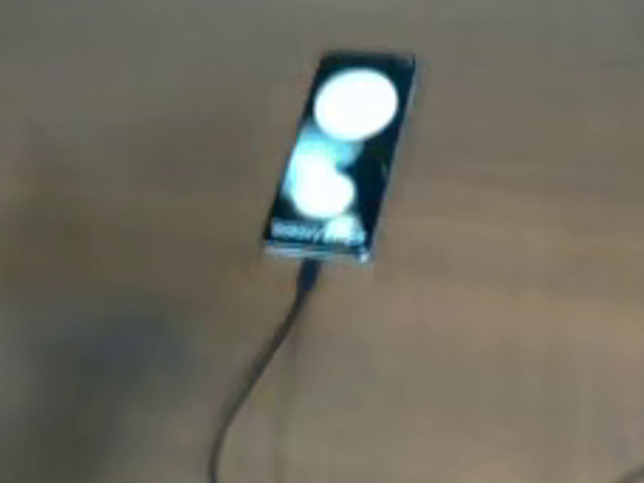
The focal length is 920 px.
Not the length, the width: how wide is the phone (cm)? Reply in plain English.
Side to side, the width of the phone is about 6.8 cm.
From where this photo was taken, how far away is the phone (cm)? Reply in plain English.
Relative to the camera, the phone sits at a depth of 61.6 cm.
